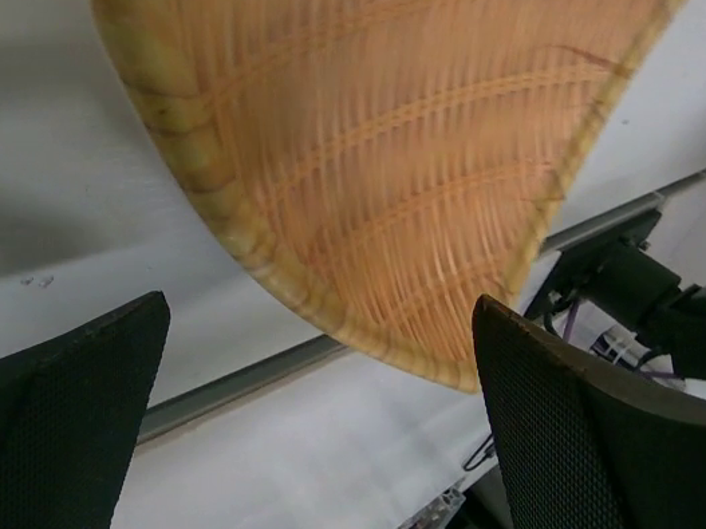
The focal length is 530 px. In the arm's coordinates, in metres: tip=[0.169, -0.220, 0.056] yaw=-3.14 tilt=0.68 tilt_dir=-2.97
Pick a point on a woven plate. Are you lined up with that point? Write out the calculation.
Woven plate: at (374, 97)
Going straight down, the gripper lands at: (293, 277)
Error right in the image ≈ 0.050 m
Error up in the image ≈ 0.031 m
Image right, in the arm's axes = (cos(yaw), sin(yaw)) = (cos(-3.14), sin(-3.14)) = (-1.000, -0.002)
Image up, in the arm's axes = (-sin(yaw), cos(yaw)) = (0.002, -1.000)
Move = error right × image right + error up × image up = 0.050 × (-1.000, -0.002) + 0.031 × (0.002, -1.000) = (-0.050, -0.031) m
Goal = tip + move = (0.169, -0.220) + (-0.050, -0.031) = (0.119, -0.251) m
Length of the move = √((-0.050)² + (-0.031)²) = 0.059 m
Lined up (within 0.02 m)? 0.059 ≥ 0.02, so no
